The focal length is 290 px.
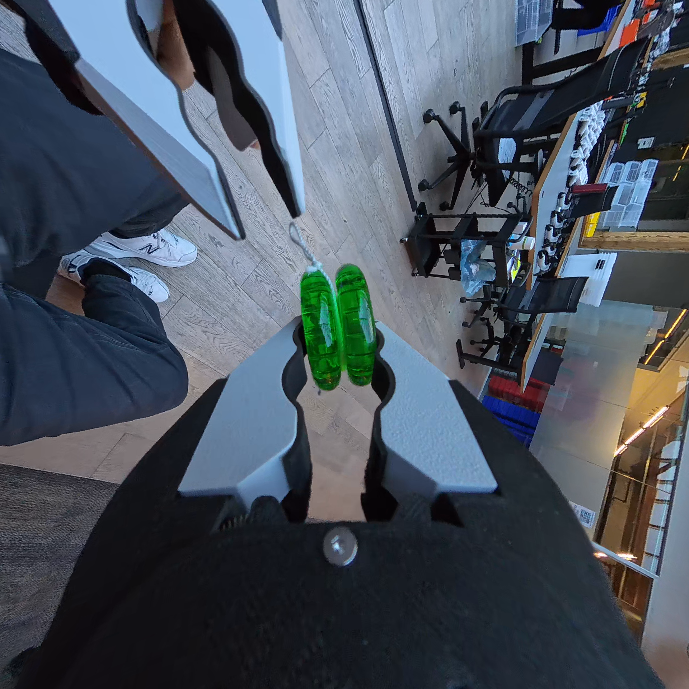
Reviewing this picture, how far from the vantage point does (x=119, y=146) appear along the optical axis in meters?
0.387

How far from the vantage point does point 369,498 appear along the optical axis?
3.246 feet

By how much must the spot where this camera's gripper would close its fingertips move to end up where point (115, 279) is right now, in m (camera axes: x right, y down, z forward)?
(-0.580, -0.153, 0.580)

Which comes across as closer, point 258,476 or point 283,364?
point 258,476

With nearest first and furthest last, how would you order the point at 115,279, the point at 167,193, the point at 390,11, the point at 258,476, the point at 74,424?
the point at 258,476
the point at 74,424
the point at 167,193
the point at 115,279
the point at 390,11

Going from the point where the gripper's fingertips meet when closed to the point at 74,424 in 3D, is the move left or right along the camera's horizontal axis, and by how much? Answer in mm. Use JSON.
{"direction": "left", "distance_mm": 407}

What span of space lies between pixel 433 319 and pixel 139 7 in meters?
2.803

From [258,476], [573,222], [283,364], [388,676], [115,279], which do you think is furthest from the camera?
[573,222]

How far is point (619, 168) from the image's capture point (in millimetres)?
4036

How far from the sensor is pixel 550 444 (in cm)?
428.9

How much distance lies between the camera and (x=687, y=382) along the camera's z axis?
4.015 m

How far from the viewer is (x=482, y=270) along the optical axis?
1914mm

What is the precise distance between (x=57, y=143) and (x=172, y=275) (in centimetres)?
71.4

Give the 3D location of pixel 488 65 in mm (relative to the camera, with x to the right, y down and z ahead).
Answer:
(1158, -2237, 2317)

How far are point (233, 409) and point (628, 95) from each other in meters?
3.556

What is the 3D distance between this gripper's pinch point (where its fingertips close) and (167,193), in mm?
510

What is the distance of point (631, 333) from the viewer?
4.598m

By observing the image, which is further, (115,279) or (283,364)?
(115,279)

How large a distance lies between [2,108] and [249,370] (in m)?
0.450

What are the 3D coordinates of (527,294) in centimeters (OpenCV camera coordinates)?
(185.8, -50.9, 293.8)

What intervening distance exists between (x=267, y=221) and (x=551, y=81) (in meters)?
4.443

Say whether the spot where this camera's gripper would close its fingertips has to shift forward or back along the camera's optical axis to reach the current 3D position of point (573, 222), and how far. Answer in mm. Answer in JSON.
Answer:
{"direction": "forward", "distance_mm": 3443}

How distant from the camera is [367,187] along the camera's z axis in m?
1.613

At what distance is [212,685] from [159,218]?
67.2cm

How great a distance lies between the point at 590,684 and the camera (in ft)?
0.120

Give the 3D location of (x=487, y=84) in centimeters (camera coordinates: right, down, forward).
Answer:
(118.0, -214.3, 238.0)

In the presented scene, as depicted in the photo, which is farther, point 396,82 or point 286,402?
point 396,82
